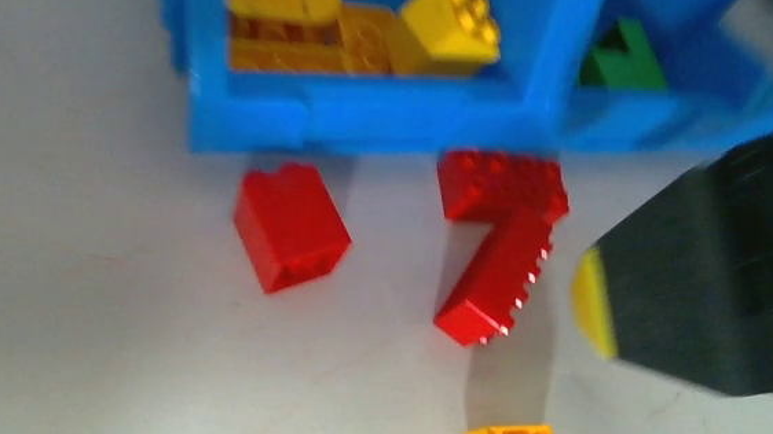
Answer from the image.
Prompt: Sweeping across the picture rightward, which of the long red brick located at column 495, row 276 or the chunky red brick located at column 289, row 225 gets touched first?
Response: the chunky red brick

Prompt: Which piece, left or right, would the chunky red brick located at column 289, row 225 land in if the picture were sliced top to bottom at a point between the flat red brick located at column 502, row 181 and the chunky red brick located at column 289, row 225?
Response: left

